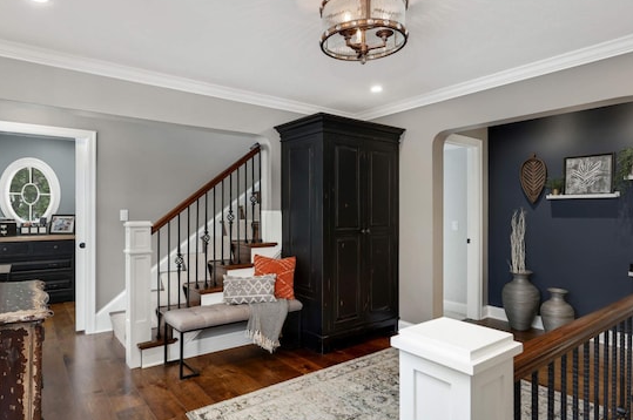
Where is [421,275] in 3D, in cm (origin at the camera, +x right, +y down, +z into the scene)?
(107, 67, 417)

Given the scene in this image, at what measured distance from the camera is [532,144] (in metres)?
4.63

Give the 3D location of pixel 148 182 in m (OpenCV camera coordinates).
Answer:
(-1.98, -0.32, 4.63)

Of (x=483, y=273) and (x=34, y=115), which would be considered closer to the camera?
(x=34, y=115)

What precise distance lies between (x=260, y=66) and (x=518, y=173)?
10.6ft

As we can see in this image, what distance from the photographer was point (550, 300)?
13.8 ft

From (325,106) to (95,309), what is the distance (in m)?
3.30

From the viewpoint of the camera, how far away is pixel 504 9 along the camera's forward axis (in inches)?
93.8

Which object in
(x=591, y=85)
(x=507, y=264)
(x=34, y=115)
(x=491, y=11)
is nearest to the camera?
(x=491, y=11)

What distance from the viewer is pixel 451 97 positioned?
3.87 metres

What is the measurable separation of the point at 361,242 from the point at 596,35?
94.3 inches

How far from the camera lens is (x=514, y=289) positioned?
4417 mm

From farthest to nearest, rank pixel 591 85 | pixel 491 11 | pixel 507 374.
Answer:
1. pixel 591 85
2. pixel 491 11
3. pixel 507 374

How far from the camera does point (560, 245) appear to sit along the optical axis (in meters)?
4.37

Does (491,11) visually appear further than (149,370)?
No

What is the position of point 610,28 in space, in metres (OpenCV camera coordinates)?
(1.87, -1.16, 2.66)

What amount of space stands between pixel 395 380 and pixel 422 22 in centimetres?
253

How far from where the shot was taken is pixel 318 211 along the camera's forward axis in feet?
12.2

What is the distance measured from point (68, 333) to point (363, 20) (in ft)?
13.8

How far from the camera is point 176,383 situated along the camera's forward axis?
9.81ft

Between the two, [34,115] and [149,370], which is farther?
[34,115]

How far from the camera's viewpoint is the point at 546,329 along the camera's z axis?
4.21 metres

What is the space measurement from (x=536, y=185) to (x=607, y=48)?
6.18ft
